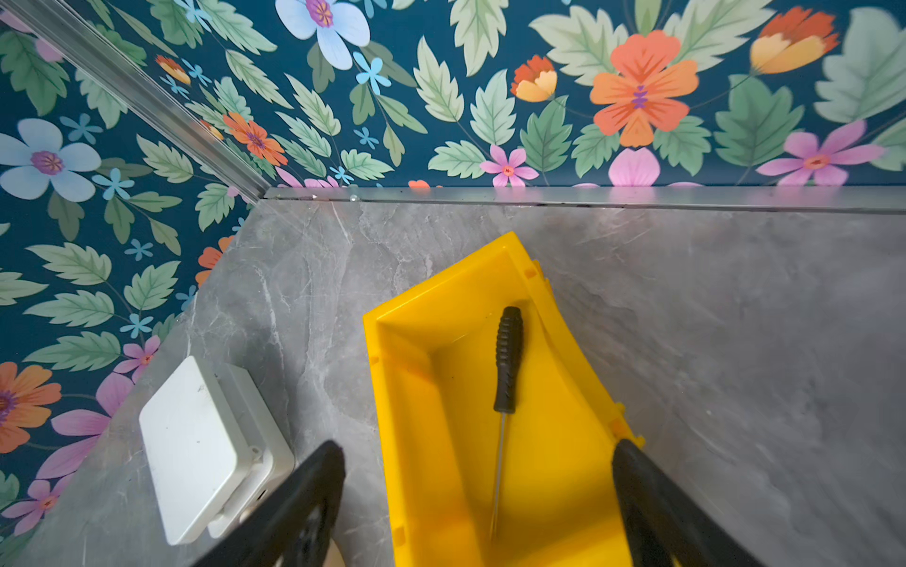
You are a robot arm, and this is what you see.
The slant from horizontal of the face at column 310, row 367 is 0°.
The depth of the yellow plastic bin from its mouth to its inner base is 7.5 centimetres.
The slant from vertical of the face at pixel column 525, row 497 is 88°.
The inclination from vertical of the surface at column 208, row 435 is 89°.
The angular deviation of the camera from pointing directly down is 37°.
